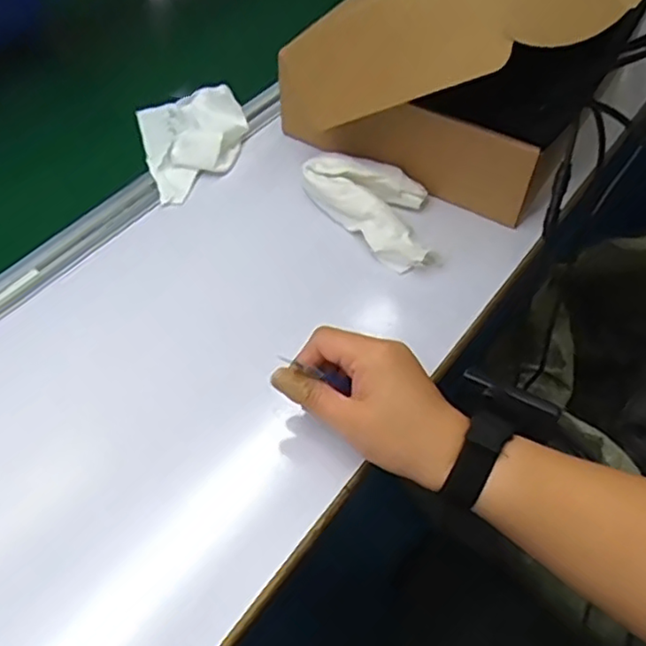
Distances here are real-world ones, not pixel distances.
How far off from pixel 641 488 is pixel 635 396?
1.577 ft

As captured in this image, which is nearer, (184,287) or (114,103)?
(184,287)

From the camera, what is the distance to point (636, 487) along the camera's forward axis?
0.368m

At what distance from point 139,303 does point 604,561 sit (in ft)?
1.760

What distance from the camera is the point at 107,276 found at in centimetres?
71.3

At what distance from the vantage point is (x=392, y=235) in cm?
54.9

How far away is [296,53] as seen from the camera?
57.7 cm

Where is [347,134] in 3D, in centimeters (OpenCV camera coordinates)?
(2.3, -17.5, 60.8)

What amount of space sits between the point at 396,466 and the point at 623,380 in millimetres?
528

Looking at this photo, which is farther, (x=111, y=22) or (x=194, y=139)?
(x=111, y=22)

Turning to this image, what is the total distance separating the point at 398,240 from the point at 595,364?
16.09 inches

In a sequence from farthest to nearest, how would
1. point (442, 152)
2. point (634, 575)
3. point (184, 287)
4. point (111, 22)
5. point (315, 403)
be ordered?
1. point (111, 22)
2. point (184, 287)
3. point (442, 152)
4. point (315, 403)
5. point (634, 575)

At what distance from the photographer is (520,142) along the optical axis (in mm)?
517

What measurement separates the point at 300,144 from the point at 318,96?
6.7cm

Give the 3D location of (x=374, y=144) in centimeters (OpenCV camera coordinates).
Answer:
(4.8, -16.5, 60.2)

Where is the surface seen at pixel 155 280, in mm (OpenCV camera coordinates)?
(-186, -47, 721)

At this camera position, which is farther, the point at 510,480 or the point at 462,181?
the point at 462,181

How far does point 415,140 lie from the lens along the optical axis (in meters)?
0.575

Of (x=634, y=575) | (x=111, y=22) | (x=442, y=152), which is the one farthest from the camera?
(x=111, y=22)

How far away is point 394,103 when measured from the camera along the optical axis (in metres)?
0.560

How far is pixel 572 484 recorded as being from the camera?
14.59 inches

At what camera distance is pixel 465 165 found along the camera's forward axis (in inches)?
22.16

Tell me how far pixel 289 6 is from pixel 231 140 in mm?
526
